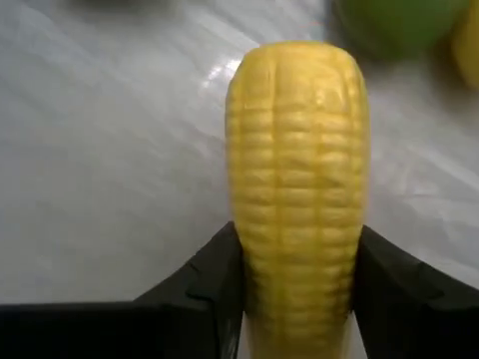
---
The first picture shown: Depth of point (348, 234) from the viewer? 8.0 centimetres.
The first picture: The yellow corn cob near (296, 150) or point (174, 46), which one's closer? That's the yellow corn cob near (296, 150).
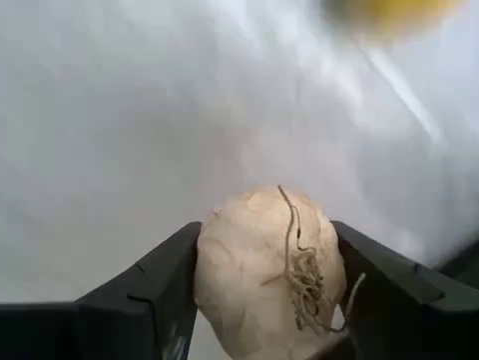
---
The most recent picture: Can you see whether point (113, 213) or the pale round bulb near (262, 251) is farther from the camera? My answer is point (113, 213).
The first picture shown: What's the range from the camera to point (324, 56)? Close to 7.8 centimetres.
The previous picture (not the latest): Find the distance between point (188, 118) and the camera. Approximately 15.1 centimetres.
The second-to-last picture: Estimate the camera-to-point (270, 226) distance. 8.0 centimetres or so.
